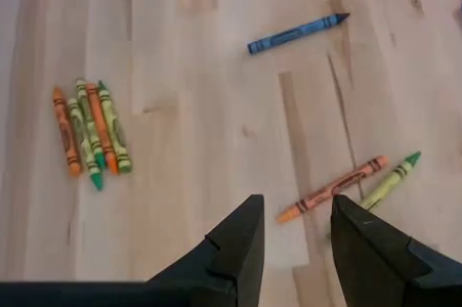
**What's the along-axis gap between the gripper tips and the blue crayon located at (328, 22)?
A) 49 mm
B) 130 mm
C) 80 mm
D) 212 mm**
D

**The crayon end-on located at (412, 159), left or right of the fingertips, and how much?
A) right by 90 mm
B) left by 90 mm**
A

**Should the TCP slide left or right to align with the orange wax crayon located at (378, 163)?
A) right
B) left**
A

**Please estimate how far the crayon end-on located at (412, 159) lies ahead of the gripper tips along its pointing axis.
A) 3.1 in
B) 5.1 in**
B

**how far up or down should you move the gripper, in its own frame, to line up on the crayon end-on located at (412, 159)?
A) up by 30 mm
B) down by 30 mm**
B

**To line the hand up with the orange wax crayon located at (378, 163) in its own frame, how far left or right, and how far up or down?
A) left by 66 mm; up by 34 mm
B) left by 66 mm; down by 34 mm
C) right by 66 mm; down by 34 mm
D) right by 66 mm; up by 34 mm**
C

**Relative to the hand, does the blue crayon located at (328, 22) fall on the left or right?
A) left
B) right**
B

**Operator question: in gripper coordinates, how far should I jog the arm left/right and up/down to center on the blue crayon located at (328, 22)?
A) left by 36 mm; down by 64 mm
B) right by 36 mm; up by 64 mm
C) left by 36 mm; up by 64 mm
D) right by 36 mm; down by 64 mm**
B

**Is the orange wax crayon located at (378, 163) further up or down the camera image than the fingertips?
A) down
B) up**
B

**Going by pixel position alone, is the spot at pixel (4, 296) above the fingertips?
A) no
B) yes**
A

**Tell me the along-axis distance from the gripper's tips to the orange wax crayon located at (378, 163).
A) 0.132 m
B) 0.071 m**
A

